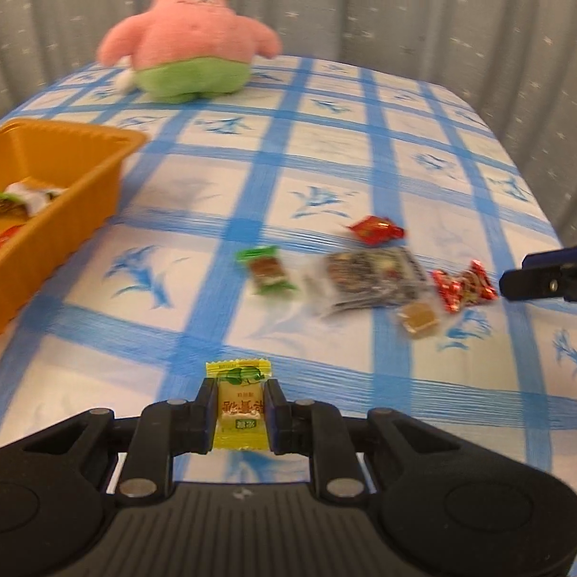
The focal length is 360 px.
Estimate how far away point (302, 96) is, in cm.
44.4
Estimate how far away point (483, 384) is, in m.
0.19
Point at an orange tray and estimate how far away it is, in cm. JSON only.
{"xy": [4, 279], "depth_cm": 19.1}
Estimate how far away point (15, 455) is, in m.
0.06
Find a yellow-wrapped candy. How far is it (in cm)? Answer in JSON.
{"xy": [239, 429], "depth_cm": 14.3}
